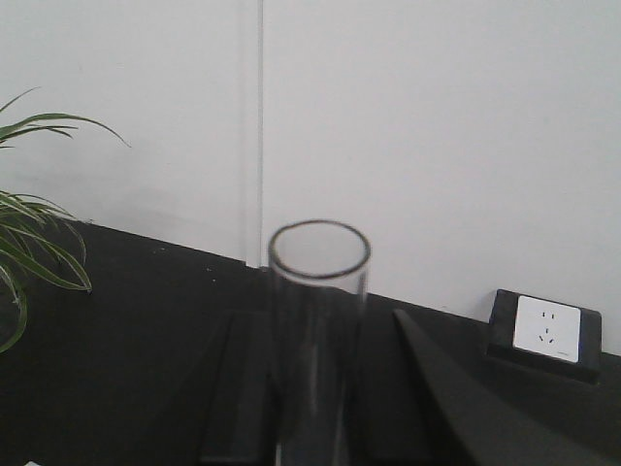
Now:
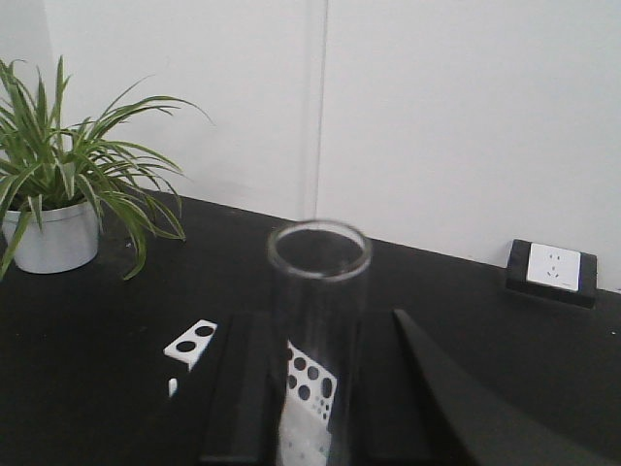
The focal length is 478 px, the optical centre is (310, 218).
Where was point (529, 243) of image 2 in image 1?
[516, 295]
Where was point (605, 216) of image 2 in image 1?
[612, 266]
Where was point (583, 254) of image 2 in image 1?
[584, 312]
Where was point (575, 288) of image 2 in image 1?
[575, 359]
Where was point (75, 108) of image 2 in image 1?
out of view
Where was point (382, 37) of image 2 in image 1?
[330, 38]
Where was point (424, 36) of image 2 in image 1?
[382, 37]
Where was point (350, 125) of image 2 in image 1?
[296, 147]
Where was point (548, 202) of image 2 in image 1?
[540, 246]
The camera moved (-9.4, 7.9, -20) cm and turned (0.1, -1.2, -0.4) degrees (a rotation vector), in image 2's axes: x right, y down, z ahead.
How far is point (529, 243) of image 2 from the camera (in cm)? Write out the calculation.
Same point in image 1: (516, 295)
Lens distortion: small
With the camera's turn undone = (516, 295) rotated by (-0.1, 1.2, 0.4) degrees = (527, 298)
Disparity in y = 298 − 243 = 55 px
Pixels from centre = 298 − 218 = 80 px
Depth = (focal length × move down − pixels from centre × move ahead) / disparity = (478 × 7.9 − 80 × (-20)) / 55 = (3776.2 − (-1600)) / 55 = 5376.2 / 55 = 97.7 cm
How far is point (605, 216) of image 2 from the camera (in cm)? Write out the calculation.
Same point in image 1: (612, 266)
Lens distortion: small
With the camera's turn undone = (612, 266) rotated by (-0.1, 1.2, 0.4) degrees = (626, 270)
Disparity in y = 270 − 216 = 54 px
Pixels from centre = 270 − 218 = 52 px
Depth = (focal length × move down − pixels from centre × move ahead) / disparity = (478 × 7.9 − 52 × (-20)) / 54 = (3776.2 − (-1040)) / 54 = 4816.2 / 54 = 89.2 cm
